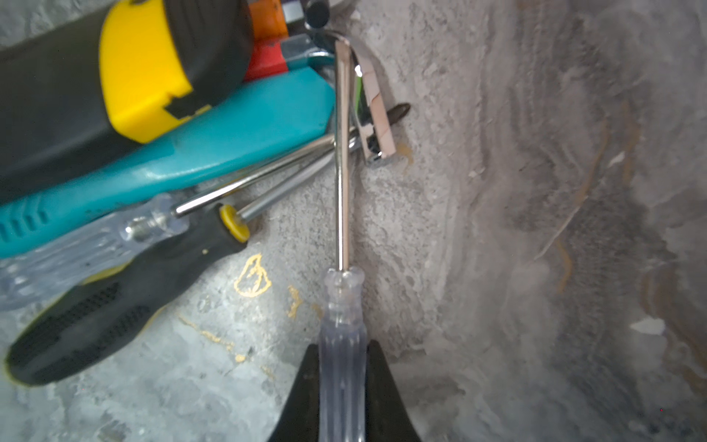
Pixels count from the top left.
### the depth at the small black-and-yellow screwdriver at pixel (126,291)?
7.9 centimetres

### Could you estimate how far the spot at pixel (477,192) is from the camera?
9.5 centimetres

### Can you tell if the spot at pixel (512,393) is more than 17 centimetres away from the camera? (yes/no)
No

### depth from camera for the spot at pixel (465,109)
9.4 centimetres

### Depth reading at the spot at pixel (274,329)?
10.0 centimetres

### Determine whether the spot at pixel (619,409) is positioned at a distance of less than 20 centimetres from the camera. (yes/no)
Yes

